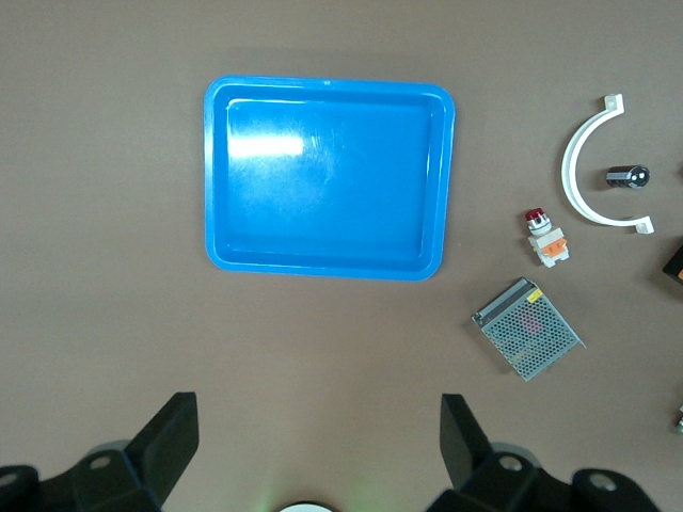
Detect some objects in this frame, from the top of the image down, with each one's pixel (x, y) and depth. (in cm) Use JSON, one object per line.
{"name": "white curved handle", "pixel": [614, 104], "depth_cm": 54.7}
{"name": "black cylindrical capacitor", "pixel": [628, 176], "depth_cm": 54.0}
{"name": "blue plastic tray", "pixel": [338, 178], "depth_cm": 59.1}
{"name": "metal power supply", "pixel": [524, 325], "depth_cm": 59.2}

